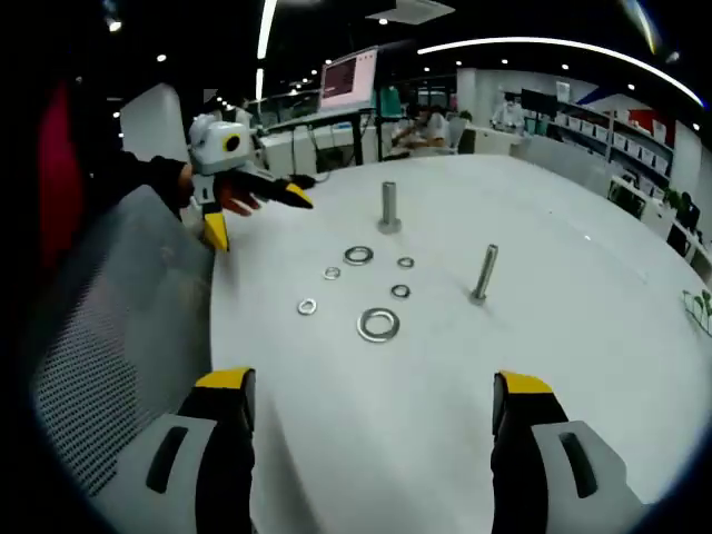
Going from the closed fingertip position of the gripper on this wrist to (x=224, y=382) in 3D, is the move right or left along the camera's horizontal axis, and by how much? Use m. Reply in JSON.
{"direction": "left", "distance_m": 0.070}

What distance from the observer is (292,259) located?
278 mm

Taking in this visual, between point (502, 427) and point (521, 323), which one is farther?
point (521, 323)

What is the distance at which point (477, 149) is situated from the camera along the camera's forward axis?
2750mm

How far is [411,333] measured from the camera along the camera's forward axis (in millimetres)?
185

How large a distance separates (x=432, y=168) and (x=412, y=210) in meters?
0.315

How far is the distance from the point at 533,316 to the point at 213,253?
1.404 ft

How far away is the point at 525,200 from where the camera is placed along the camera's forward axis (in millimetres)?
413

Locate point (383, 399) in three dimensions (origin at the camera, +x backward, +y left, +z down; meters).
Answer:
(-0.142, -0.013, 0.086)

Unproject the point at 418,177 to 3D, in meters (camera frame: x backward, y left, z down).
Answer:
(-0.518, -0.129, -0.225)

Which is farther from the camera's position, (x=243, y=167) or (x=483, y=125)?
(x=483, y=125)

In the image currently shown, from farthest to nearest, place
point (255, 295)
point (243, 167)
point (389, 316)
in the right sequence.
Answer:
point (243, 167) → point (255, 295) → point (389, 316)

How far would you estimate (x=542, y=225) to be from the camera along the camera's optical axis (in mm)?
322

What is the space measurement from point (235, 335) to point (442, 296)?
197mm

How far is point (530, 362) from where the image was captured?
146mm

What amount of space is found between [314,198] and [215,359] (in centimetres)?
35.3

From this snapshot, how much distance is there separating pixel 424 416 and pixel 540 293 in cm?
18.2

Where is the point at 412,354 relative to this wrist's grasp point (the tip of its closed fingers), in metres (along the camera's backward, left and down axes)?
(-0.043, -0.032, 0.000)

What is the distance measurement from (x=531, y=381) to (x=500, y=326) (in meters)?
0.103

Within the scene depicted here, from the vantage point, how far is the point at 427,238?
0.297 meters

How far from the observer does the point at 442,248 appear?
277 mm

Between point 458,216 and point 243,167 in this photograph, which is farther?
point 458,216

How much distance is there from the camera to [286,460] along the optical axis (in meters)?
0.108

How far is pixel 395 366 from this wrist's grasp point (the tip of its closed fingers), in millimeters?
42

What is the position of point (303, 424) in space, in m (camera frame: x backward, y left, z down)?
(-0.129, 0.040, 0.101)

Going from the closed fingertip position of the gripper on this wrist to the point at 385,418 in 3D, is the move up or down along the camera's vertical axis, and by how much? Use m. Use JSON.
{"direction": "down", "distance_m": 0.033}

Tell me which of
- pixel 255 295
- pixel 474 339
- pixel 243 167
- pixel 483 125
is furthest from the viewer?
pixel 483 125
